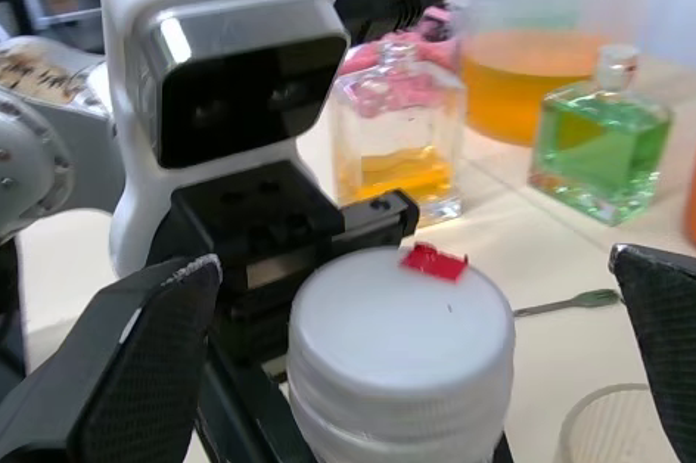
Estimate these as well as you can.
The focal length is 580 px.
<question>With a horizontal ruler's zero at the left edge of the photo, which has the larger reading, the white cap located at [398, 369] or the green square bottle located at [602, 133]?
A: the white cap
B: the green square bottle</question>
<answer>B</answer>
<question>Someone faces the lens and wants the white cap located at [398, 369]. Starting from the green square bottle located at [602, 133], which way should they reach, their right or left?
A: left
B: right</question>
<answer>B</answer>
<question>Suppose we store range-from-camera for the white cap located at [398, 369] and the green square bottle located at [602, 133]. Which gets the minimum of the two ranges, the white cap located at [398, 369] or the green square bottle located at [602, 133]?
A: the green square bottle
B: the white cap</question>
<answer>B</answer>
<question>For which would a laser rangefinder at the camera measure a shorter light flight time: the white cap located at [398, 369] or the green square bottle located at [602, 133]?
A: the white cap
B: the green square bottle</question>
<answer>A</answer>
